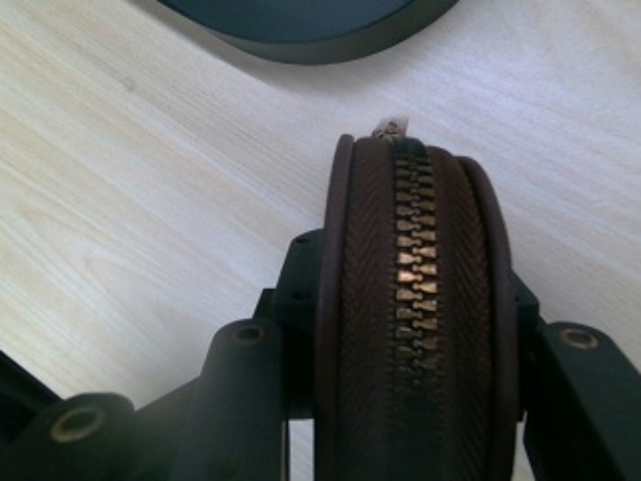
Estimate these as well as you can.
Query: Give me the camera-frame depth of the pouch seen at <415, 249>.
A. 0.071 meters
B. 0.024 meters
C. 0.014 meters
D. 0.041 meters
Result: A
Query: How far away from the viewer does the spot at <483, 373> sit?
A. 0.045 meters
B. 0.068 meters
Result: B
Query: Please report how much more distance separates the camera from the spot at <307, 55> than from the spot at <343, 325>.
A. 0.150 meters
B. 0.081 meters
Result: B
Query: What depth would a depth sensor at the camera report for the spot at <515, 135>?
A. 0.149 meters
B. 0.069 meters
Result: A
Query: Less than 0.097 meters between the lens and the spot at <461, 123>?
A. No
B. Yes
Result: A
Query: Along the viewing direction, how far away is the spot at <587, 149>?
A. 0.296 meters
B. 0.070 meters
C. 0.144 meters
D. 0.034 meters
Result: C
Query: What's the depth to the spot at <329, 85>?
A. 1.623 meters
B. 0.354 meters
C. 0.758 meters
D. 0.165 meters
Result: D
